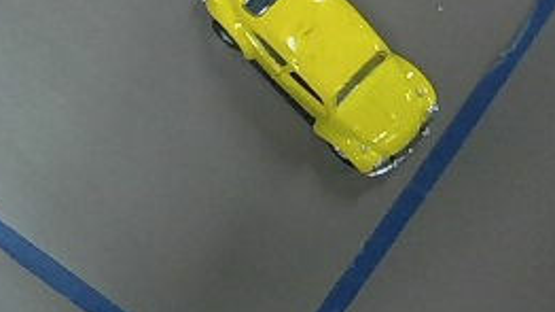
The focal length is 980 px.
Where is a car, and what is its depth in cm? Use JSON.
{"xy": [274, 9], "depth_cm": 39.6}
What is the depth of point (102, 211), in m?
0.423
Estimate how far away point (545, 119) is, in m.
0.436
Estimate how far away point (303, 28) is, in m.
0.394
